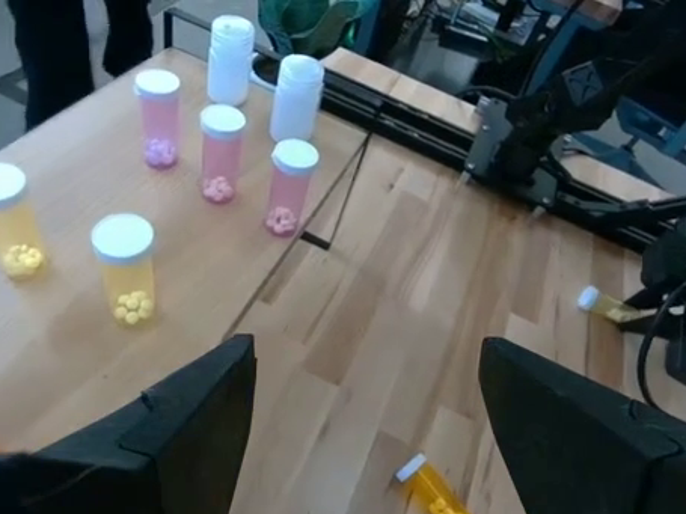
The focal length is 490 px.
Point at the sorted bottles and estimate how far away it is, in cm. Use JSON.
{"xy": [125, 267], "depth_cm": 22.2}
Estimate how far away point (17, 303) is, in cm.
25.2
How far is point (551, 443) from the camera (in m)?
0.080
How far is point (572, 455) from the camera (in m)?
0.074
